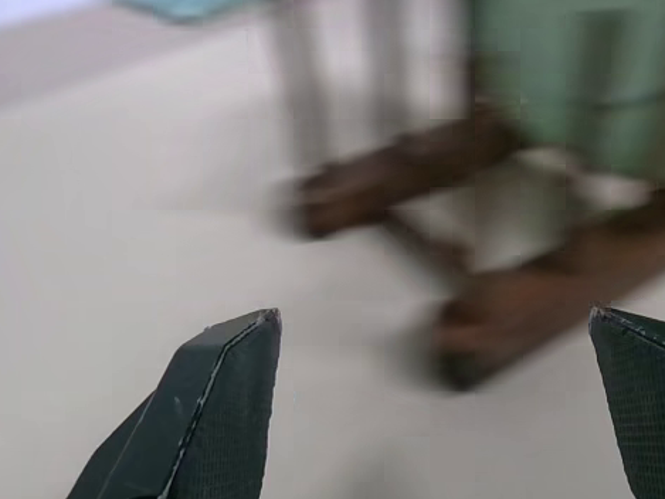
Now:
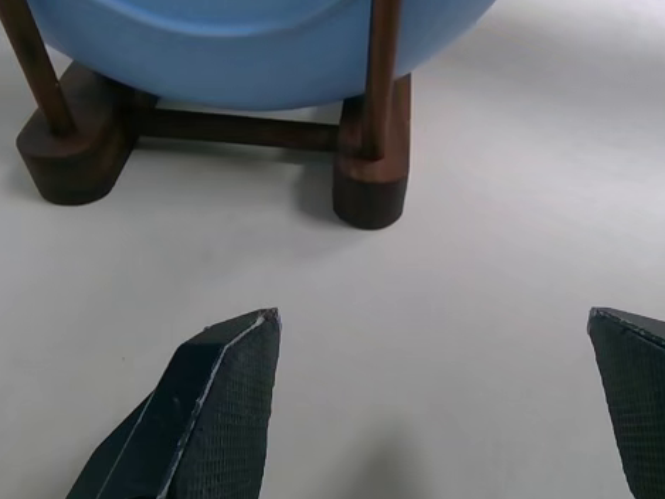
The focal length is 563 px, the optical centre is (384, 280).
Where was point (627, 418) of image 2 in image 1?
on the gripper
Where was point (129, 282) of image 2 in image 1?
[448, 403]
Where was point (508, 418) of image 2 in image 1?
out of view
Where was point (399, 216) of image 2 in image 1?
out of view
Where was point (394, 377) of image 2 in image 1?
out of view
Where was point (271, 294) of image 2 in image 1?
[585, 436]
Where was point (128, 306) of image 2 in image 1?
[448, 427]
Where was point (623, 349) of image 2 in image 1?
on the gripper
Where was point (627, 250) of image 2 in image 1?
out of view
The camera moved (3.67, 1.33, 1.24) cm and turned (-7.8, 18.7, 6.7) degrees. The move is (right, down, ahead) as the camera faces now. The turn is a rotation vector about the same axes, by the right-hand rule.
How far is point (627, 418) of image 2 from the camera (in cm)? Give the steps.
Same point in image 1: it moves with the camera, so can't triangulate
Depth ≈ 9.0 cm
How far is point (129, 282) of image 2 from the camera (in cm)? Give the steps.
Same point in image 1: (448, 403)
Lens distortion: small
With the camera's turn undone = (448, 403) rotated by (7.8, -18.7, -6.7) degrees = (272, 328)
Shift in x = 272 − 129 = 143 px
Pixels from centre = 272 − 384 = -112 px
Depth = (focal length × move right − pixels from centre × move ahead) ÷ shift = (563 × 3.67 − (-112) × 1.24) ÷ 143 = (2066.21 − (-138.88)) ÷ 143 = 2205.09 ÷ 143 = 15.4 cm
